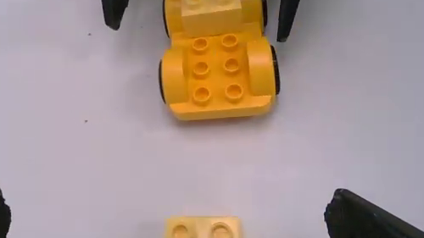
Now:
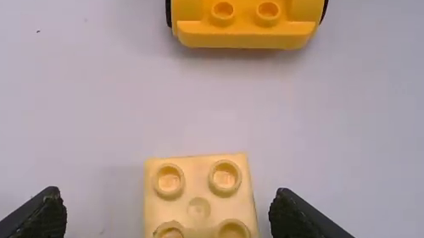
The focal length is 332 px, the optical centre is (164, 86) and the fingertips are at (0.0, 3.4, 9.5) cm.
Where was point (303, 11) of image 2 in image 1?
[259, 88]
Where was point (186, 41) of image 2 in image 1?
[179, 117]
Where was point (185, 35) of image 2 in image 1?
[177, 114]
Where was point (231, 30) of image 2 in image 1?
[209, 107]
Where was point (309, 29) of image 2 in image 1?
[267, 101]
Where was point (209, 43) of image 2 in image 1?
[196, 117]
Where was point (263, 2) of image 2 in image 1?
[230, 84]
